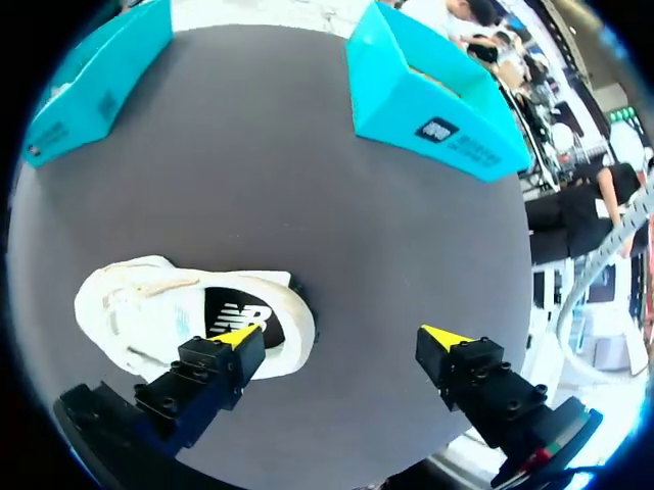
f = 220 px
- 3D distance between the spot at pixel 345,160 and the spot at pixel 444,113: 0.154 metres
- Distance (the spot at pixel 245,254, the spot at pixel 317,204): 0.103 metres
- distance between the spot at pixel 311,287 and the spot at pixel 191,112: 0.296 metres
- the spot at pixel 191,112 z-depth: 0.197 metres
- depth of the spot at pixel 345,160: 0.277 metres
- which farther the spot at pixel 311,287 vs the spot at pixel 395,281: The spot at pixel 395,281
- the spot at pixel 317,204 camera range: 0.256 metres
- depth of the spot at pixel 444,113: 0.219 metres
